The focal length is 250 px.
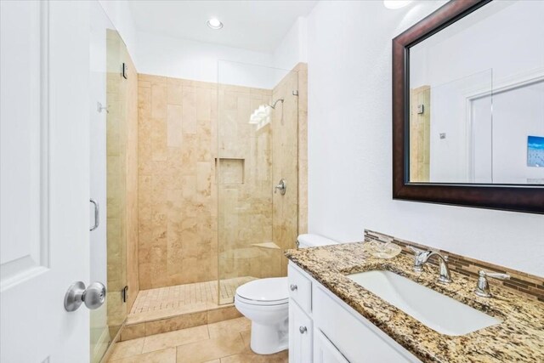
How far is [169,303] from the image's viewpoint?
2.25 meters

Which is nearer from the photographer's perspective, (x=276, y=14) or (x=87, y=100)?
(x=87, y=100)

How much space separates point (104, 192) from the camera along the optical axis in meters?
1.61

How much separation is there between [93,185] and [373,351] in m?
1.59

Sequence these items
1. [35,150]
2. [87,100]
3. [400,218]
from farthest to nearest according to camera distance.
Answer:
1. [400,218]
2. [87,100]
3. [35,150]

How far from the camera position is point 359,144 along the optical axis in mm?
1577

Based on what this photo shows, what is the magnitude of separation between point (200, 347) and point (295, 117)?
6.71ft

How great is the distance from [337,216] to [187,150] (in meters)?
1.76

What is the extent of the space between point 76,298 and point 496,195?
1267mm

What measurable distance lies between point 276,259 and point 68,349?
6.66 feet

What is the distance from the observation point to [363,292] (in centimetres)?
84

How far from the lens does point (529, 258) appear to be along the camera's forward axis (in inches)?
31.3

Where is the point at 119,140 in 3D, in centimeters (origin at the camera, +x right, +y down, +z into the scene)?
(-116, -31, 189)

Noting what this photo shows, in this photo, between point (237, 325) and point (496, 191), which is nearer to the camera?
point (496, 191)

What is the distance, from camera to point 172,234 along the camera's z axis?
264cm

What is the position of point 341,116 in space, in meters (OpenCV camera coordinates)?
(0.49, -0.46, 1.76)

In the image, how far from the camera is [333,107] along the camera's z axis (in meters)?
1.86

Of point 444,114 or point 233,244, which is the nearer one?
point 444,114

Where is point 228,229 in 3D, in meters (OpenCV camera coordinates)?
(-0.43, 0.47, 2.42)

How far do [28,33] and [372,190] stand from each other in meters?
1.48

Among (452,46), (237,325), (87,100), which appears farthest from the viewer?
(237,325)

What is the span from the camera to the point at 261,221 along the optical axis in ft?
8.30

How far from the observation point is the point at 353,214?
1628 mm
